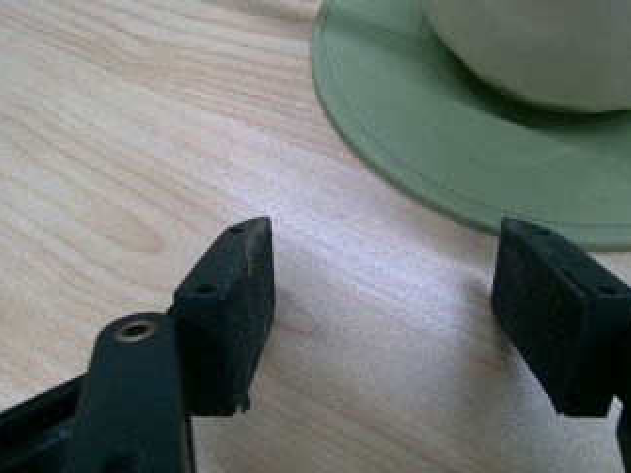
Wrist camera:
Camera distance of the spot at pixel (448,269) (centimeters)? Roughly 10.9 cm from the viewpoint.
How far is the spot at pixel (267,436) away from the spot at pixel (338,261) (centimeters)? About 4.5 cm.
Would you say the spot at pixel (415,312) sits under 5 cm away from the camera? Nope.
